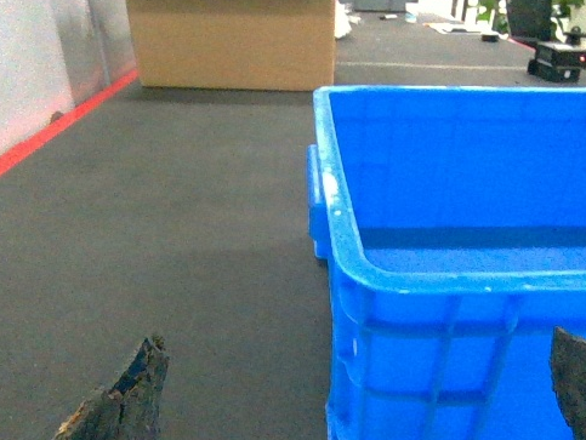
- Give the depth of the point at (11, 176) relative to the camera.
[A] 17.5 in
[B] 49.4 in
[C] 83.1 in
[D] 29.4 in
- D
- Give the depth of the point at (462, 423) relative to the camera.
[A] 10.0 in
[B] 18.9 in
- A
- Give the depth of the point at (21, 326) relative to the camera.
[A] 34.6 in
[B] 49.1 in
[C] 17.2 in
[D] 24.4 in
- C
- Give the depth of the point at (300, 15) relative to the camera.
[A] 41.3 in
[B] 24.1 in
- A
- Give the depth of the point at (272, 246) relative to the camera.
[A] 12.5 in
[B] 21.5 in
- B
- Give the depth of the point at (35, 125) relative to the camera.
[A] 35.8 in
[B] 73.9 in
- A
